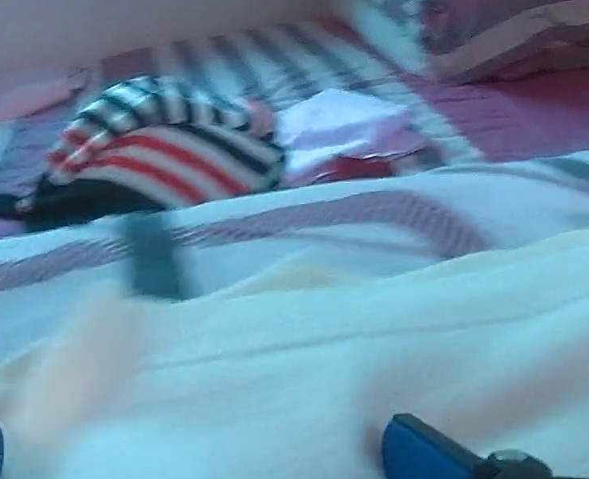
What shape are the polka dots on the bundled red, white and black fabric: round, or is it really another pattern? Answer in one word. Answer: Stripes
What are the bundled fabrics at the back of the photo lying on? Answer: They are lying on a bed with a patterned cover.
Not the pixel distance, the real one: how far is the spot at column 369, row 347 from the spot at column 482, row 9, in inches? Reply in plain English. Answer: Roughly 43.9 inches.
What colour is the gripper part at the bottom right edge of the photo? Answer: Blue and black
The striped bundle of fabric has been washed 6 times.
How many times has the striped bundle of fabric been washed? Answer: 6 times
